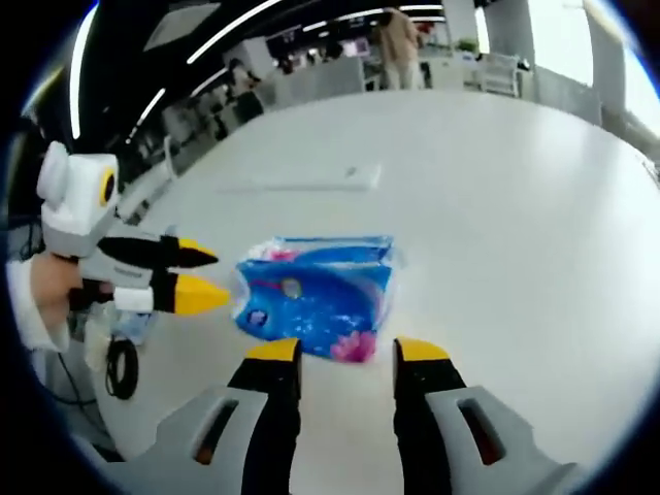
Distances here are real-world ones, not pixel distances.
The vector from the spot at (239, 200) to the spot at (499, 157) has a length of 16.5in.
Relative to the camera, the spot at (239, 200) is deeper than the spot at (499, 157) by 3.3in.
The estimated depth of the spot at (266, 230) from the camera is 10.2in.
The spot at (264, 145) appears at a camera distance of 19.6in.
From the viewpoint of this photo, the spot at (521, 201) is 7.4in away.
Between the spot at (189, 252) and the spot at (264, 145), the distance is 16.3in.
